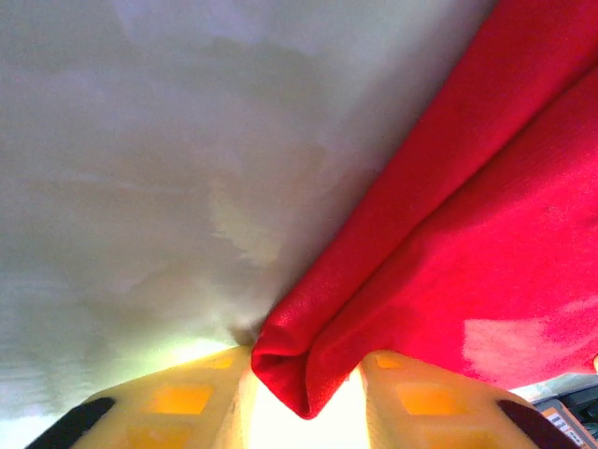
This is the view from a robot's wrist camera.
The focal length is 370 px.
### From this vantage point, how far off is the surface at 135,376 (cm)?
8.0 cm or so.

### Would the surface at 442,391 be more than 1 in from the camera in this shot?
yes

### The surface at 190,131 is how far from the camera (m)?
Its depth is about 0.050 m.

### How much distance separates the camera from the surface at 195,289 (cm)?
Depth: 7.0 cm.

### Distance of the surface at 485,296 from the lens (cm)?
Approximately 10.2 cm.

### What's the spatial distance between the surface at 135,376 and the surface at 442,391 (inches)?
Somewhere around 2.5 in.

